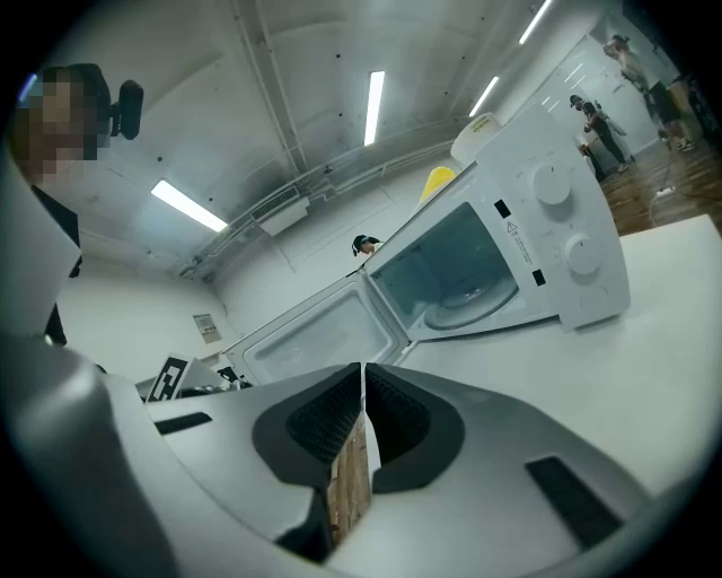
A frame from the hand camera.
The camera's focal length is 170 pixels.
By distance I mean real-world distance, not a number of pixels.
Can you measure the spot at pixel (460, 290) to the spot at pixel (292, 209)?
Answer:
Roughly 311.4 centimetres.
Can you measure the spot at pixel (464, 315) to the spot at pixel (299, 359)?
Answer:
Roughly 33.7 centimetres.
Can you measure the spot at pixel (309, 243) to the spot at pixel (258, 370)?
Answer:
Roughly 323.4 centimetres.
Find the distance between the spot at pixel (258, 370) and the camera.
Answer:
Around 27.3 centimetres.
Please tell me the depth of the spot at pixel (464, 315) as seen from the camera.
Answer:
29.6 centimetres or so.
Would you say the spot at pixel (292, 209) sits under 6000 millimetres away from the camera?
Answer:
Yes.
